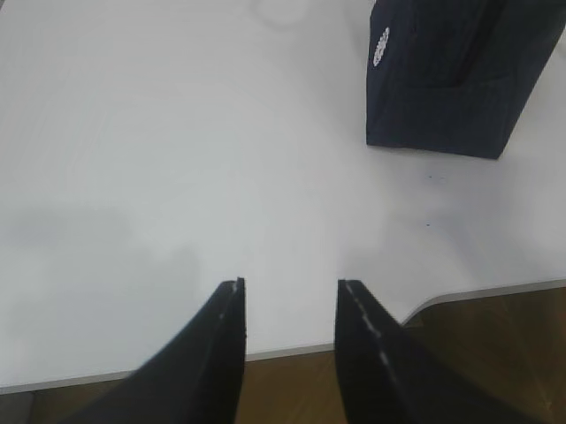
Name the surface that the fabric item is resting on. A smooth white tabletop
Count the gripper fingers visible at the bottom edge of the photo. There are two gripper fingers visible.
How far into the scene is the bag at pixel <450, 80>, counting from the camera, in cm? 33.6 cm.
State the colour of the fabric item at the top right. The fabric item is a very dark navy or black.
